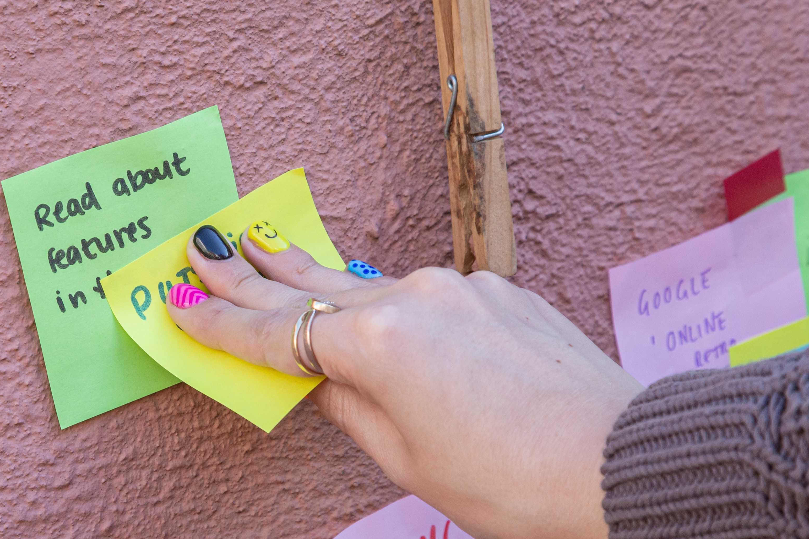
width of the yellow sticky note at pixel [172, 269]?
2.6 inches
I need the actual distance from the green sticky note at pixel [102, 240] to the red sticky note at pixel [754, 185], not the on-screen one.
10.0 inches
how long is the thing, the stacked gold ring at pixel [306, 336]
0.7 inches
Say the depth of the stacked gold ring at pixel [306, 336].
8.8 inches
Of the clothespin metal spring and the pink sticky note at pixel [708, 294], which lies nearer to the camera?
the clothespin metal spring
